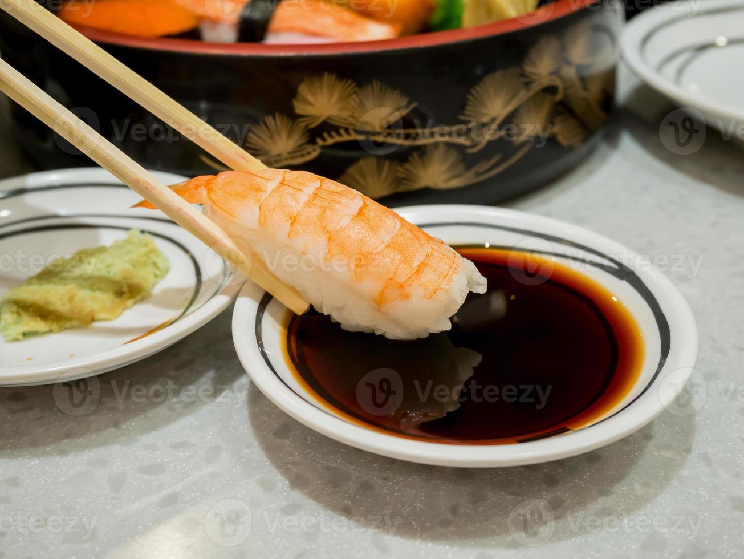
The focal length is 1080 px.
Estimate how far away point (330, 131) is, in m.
0.282
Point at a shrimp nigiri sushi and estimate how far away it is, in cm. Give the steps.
Location: (340, 249)
Opposite edges: (188, 181), (459, 306)
Size in pixels = sqrt((459 - 188)^2 + (306 - 181)^2) = 298 px
Actual size: about 6.5 cm
Depth = focal length * actual size / size in pixels = 1080 * 6.5 / 298 = 23.6 cm
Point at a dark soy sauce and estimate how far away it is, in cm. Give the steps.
Location: (483, 360)
Opposite edges: (301, 381), (641, 339)
Size in pixels = sqrt((641 - 301)^2 + (381 - 339)^2) = 343 px
Actual size: about 7.6 cm
Depth = focal length * actual size / size in pixels = 1080 * 7.6 / 343 = 23.9 cm
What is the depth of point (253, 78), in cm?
27.1
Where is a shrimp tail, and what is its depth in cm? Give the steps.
Location: (187, 191)
Opposite edges: (132, 207), (214, 178)
Size in pixels = sqrt((214 - 132)^2 + (207 - 178)^2) = 87 px
Actual size: about 1.9 cm
Depth = focal length * actual size / size in pixels = 1080 * 1.9 / 87 = 23.6 cm
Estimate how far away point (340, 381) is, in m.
0.234
